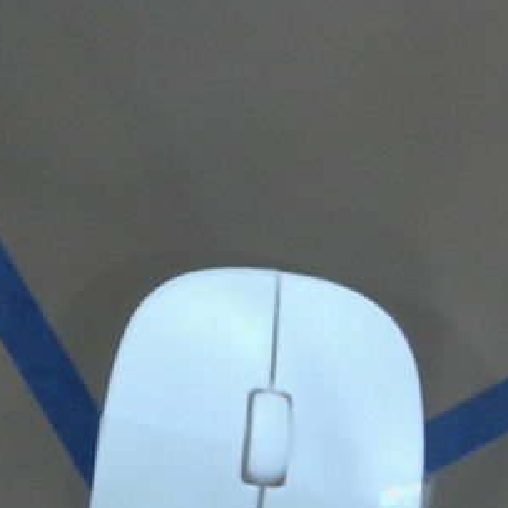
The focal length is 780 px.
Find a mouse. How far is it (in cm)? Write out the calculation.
Position in the image: (259, 465)
Opposite edges: (99, 432), (423, 432)
Size in pixels = 423 - 99 = 324 px
Real size ~ 5.6 cm
Depth = focal length * real size / size in pixels = 780 * 5.6 / 324 = 13.5 cm
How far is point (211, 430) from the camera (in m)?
0.131
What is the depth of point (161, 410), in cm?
13.2
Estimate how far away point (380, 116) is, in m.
0.153
